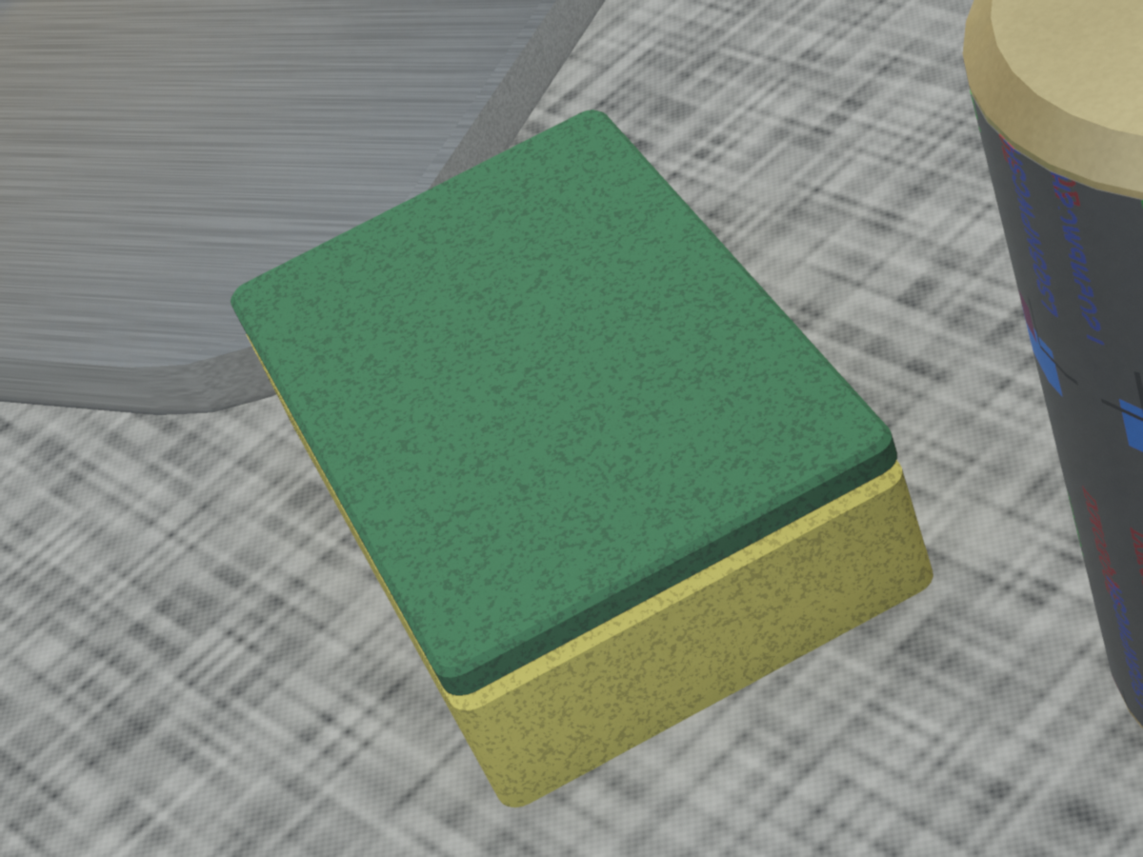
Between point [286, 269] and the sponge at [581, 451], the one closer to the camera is the sponge at [581, 451].
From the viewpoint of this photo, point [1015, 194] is 28.1 cm away.
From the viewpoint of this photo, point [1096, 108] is 26.7 cm away.
